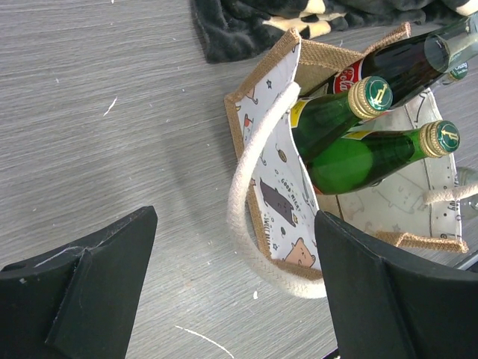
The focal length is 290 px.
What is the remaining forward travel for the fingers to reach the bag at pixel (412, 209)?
8.6 centimetres
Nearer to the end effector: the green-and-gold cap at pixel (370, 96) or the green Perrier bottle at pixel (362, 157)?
the green-and-gold cap
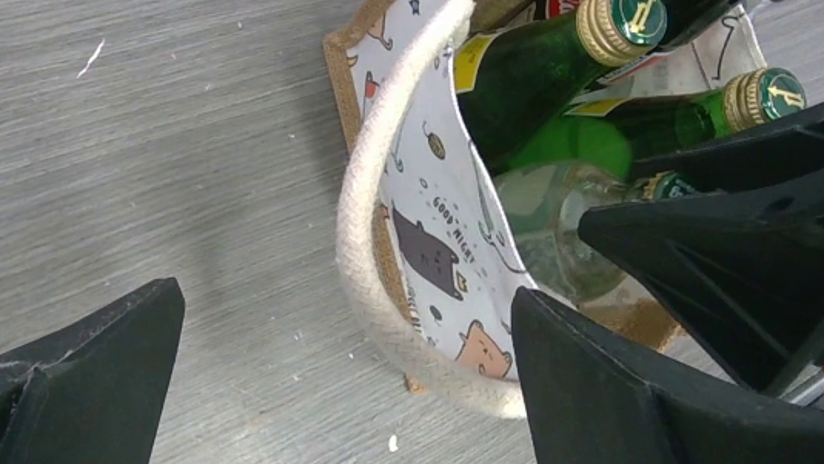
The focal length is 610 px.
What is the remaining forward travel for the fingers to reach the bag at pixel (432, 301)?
8.4 centimetres
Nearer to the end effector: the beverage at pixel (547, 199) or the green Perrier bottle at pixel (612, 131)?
the beverage
